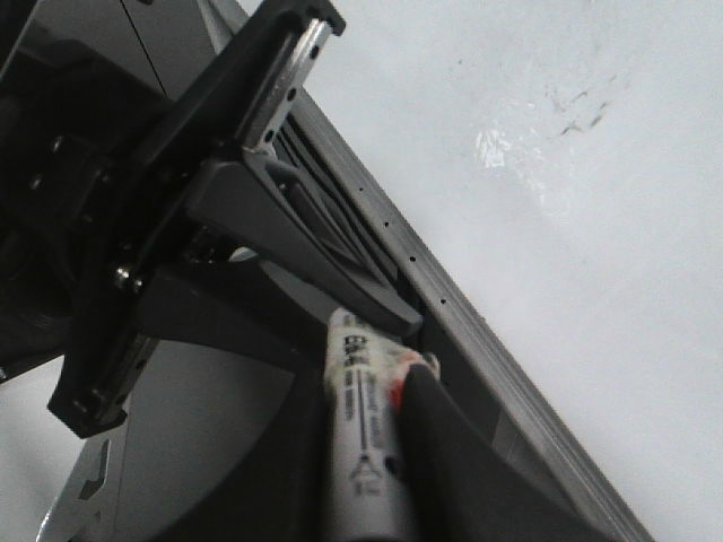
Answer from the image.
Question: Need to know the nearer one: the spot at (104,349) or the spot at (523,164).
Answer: the spot at (104,349)

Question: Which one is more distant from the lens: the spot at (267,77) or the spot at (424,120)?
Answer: the spot at (424,120)

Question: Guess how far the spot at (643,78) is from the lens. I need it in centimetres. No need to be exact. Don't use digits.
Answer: twenty-four centimetres

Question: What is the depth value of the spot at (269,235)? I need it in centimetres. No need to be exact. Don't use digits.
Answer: fifteen centimetres

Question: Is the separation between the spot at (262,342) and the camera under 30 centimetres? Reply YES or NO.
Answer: YES

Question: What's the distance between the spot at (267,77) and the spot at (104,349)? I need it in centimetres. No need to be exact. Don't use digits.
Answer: ten centimetres

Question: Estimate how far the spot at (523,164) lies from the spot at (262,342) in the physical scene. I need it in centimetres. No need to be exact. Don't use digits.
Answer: seventeen centimetres

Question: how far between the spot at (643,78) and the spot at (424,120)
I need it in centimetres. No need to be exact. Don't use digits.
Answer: twelve centimetres

